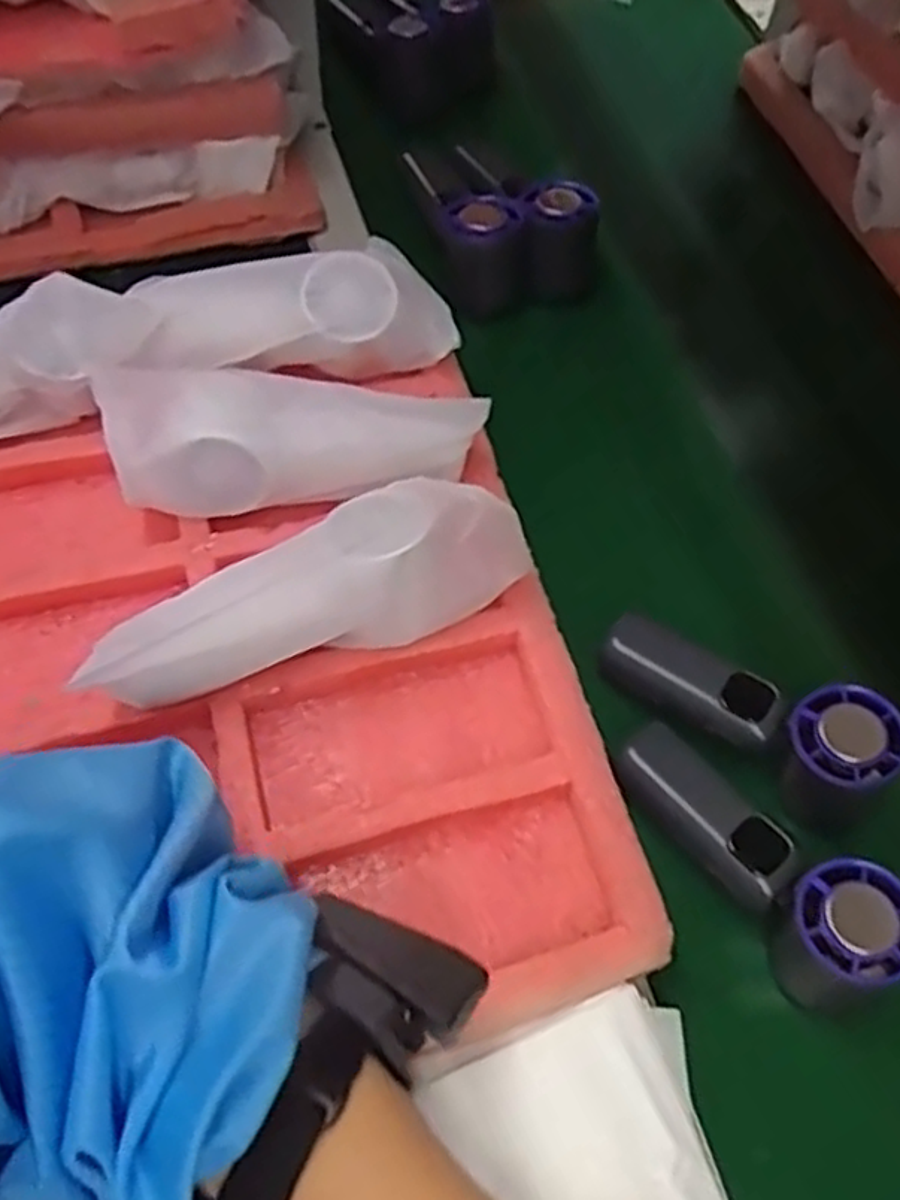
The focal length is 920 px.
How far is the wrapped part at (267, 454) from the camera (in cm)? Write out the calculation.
Edges: (102, 425), (484, 425)
Actual size ≈ 19.9 cm
Apparent size = 484 - 102 = 382 px
Depth = focal length * actual size / apparent size = 920 * 19.9 / 382 = 47.9 cm
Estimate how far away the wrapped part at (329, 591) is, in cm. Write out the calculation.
Edges: (81, 691), (508, 503)
Actual size ≈ 22.2 cm
Apparent size = sqrt((508 - 81)^2 + (691 - 503)^2) = 467 px
Depth = focal length * actual size / apparent size = 920 * 22.2 / 467 = 43.7 cm
